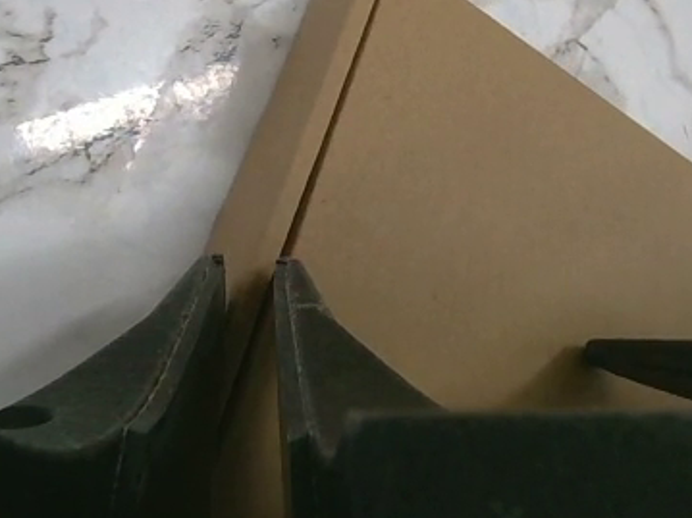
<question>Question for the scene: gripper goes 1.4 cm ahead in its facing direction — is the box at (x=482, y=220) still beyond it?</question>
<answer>yes</answer>
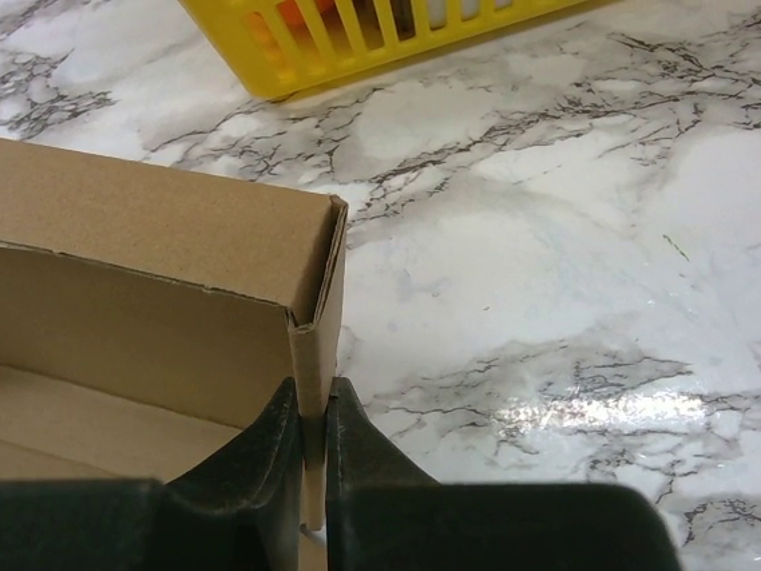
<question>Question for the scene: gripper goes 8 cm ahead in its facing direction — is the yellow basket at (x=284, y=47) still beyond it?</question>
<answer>yes</answer>
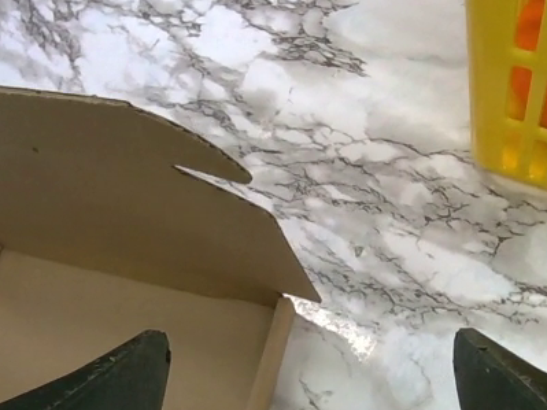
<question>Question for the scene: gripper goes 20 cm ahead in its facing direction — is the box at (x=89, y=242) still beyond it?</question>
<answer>no</answer>
